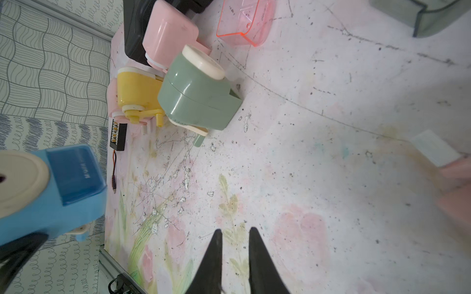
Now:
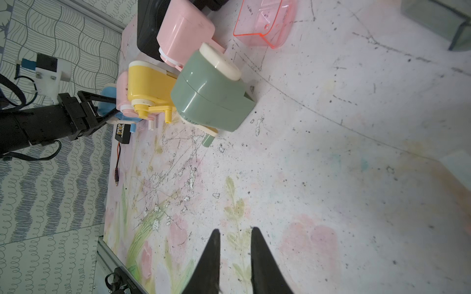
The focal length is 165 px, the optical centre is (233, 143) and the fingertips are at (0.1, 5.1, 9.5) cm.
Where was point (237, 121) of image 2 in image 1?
[225, 119]
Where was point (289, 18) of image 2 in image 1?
[268, 16]
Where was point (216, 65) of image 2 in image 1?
[199, 66]
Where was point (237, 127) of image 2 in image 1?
[226, 125]
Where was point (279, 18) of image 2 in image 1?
[259, 16]
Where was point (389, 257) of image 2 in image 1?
[372, 237]
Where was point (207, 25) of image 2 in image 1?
[190, 27]
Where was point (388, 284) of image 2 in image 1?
[373, 262]
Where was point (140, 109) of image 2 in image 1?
[131, 115]
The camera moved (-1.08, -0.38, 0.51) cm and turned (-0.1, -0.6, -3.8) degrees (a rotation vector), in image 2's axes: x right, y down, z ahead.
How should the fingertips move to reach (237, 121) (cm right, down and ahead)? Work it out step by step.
In image 1: (225, 119)
Lens distortion: small
Corrected for the turn = (225, 119) rotated by (0.1, 0.6, 3.8) degrees = (228, 118)
Parallax in x = 228 - 237 = -9 px, too small to triangulate
Estimated depth ≈ 20.9 cm
Right of the camera ≈ 0.5 cm
Down from the camera ≈ -2.6 cm
Offset = (right, down, depth) - fingertips = (0.5, -2.6, 20.9) - (0.1, 5.1, 9.5) = (0.4, -7.7, 11.4) cm
Is that point where the fingertips would close? no
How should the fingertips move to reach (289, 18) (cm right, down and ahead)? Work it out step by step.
In image 1: (268, 16)
Lens distortion: small
Corrected for the turn = (268, 16) rotated by (0.1, 0.6, 3.8) degrees = (278, 18)
Parallax in x = 278 - 289 = -11 px
Pixels from centre = 278 - 233 = 45 px
Depth = (focal length * move right - pixels from centre * move ahead) / parallax = (165 * (-1.08) - 45 * 0.51) / (-11) = (-178.2 - 22.95) / (-11) = -201.15 / (-11) = 18.3 cm
Right of the camera ≈ 6.2 cm
Down from the camera ≈ -13.0 cm
Offset = (right, down, depth) - fingertips = (6.2, -13.0, 18.3) - (0.1, 5.1, 9.5) = (6.1, -18.1, 8.8) cm
Is that point where the fingertips would close? no
